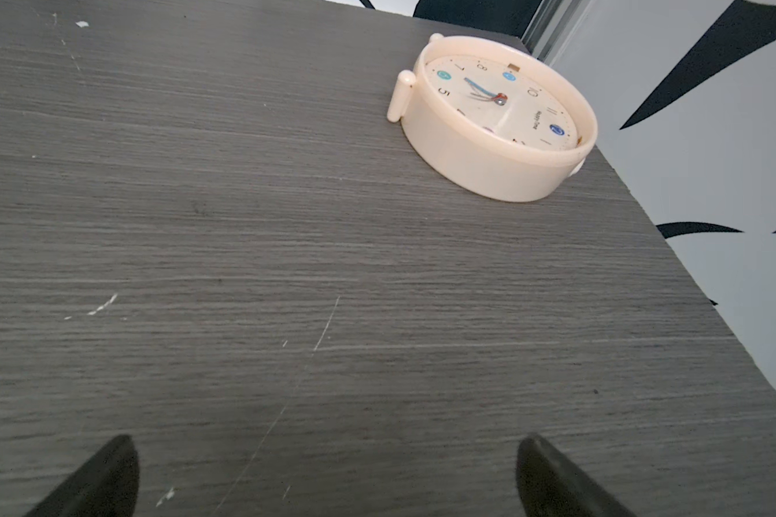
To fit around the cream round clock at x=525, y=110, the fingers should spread 11 cm.
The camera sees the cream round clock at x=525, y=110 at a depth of 24 cm.
